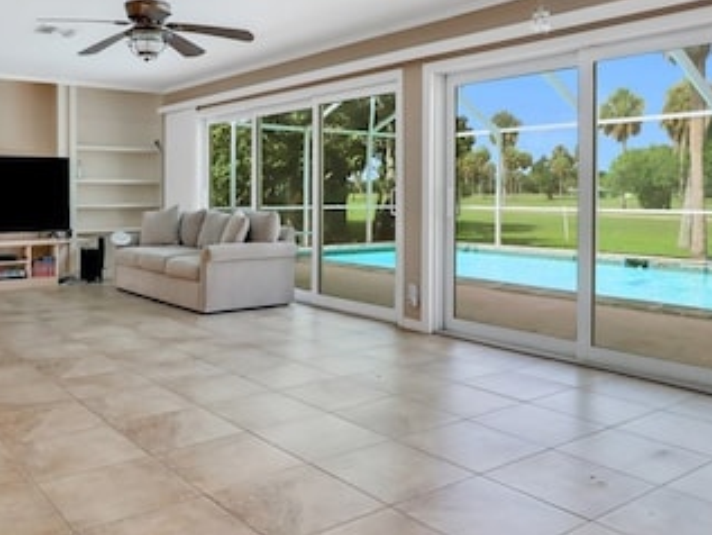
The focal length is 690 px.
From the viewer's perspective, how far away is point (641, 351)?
4.67 meters

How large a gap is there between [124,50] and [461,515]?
5.67 m

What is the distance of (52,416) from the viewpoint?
3356 mm

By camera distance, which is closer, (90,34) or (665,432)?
(665,432)

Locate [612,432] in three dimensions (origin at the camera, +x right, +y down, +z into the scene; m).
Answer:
(1.18, 0.76, 3.39)

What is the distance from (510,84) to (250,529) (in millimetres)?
3977

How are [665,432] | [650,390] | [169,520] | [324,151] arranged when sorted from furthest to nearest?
1. [324,151]
2. [650,390]
3. [665,432]
4. [169,520]

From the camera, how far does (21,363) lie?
438 centimetres

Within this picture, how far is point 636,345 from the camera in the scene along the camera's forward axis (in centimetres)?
483

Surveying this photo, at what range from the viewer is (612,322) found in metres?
4.93

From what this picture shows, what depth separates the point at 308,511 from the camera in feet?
8.11

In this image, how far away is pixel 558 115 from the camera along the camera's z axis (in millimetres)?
4972

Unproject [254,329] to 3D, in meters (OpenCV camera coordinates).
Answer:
(-0.84, 0.49, 5.64)

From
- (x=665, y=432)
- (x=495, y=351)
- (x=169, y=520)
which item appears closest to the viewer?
(x=169, y=520)

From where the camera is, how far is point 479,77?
5337mm

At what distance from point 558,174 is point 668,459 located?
2.40m

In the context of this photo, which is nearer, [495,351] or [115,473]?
[115,473]

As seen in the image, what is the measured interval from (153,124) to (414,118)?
481 centimetres

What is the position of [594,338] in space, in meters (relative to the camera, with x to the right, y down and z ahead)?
(1.53, 0.45, 4.67)

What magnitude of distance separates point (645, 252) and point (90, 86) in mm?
6781

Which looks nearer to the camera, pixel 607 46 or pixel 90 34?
pixel 607 46

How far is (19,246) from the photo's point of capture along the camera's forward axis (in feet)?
25.5

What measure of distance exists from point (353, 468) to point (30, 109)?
7.22 m
